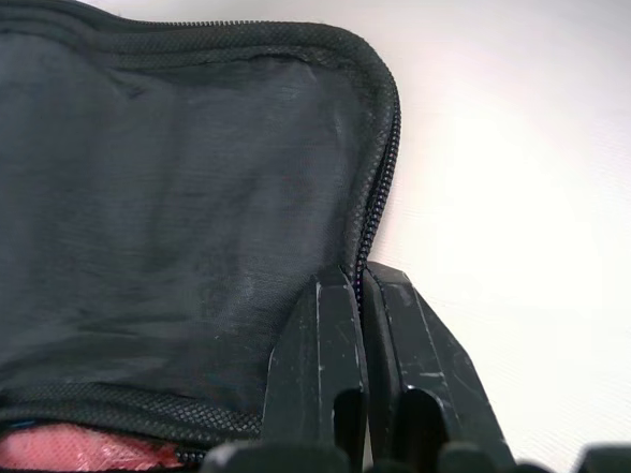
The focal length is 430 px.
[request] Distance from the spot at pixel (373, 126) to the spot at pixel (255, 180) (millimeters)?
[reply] Around 33 millimeters.
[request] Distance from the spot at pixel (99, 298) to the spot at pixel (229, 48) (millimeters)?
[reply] Around 81 millimeters.
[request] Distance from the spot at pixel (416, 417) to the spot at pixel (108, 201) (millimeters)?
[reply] Around 104 millimeters.
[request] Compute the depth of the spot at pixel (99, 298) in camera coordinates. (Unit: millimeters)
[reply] 115 millimeters or so.
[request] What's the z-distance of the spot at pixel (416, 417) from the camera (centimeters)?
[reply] Maybe 6 centimeters.
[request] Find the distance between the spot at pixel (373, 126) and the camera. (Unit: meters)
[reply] It's about 0.10 meters away.
